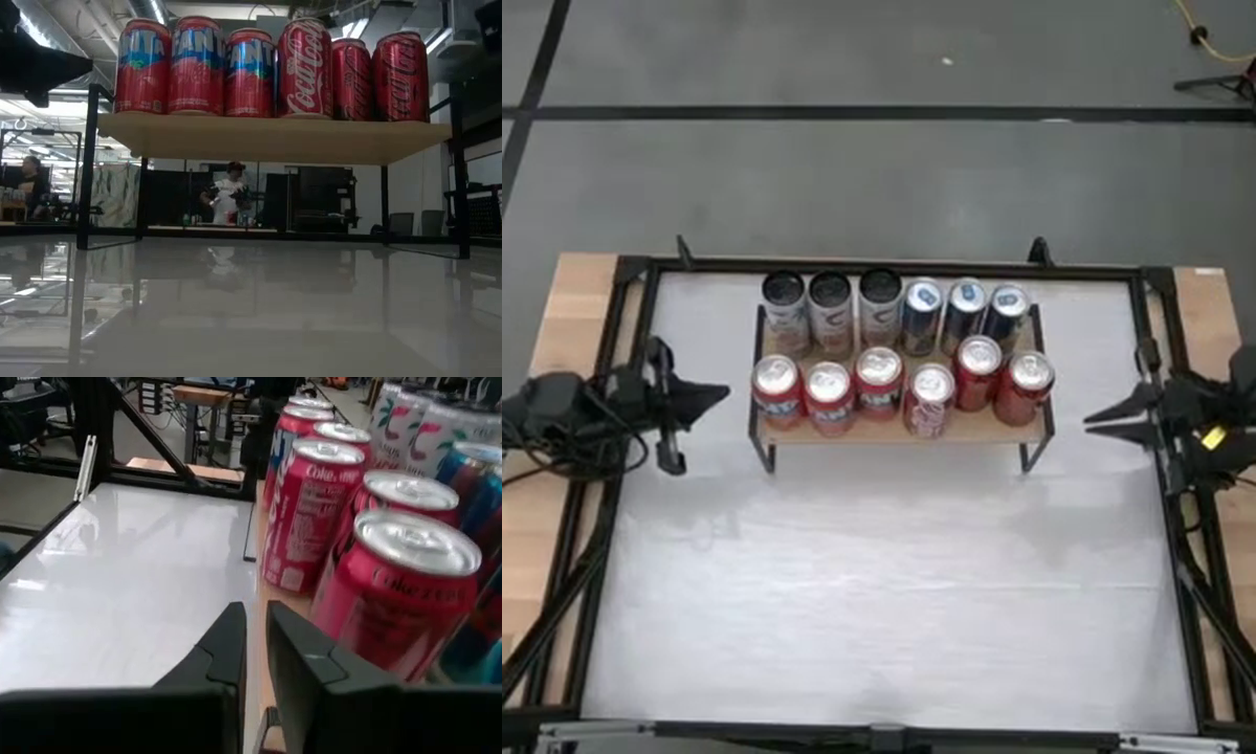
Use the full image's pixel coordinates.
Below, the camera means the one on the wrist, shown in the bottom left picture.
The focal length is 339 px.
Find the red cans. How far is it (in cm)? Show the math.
Pixel: (393, 591)
Endpoints: (342, 556), (462, 622)
Apparent size = √((462 - 342)² + (622 - 556)²) = 137 px
Real size ≈ 6.0 cm
Depth = focal length × real size / apparent size = 339 × 6.0 / 137 = 14.8 cm
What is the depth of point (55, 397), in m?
1.022
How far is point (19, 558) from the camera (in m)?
0.558
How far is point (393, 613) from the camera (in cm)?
14.7
